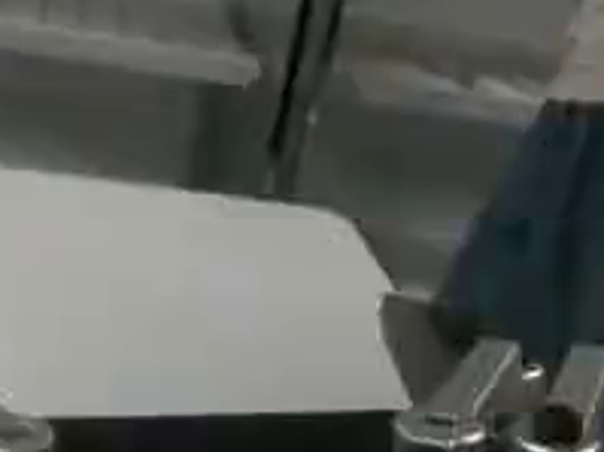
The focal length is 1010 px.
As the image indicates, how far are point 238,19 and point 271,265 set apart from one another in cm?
103.6

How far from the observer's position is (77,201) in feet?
2.054

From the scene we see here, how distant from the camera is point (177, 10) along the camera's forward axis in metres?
1.546

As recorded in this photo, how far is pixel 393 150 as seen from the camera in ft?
4.583

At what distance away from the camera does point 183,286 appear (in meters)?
0.554

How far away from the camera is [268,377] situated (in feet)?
1.600

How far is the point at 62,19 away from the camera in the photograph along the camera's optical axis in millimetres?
1350

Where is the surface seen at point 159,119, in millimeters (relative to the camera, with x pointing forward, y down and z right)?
(1706, -183, -248)

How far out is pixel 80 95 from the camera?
1.664 metres

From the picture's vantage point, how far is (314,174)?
1.375m

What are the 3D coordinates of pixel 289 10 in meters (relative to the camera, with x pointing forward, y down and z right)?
(1.360, -0.294, -0.019)

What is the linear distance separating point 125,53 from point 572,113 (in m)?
0.603

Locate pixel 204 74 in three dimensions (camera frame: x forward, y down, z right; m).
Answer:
(1.357, -0.207, -0.135)

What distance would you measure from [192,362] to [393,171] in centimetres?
94.9

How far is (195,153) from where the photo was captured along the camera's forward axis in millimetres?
1737

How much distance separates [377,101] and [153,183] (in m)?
0.555
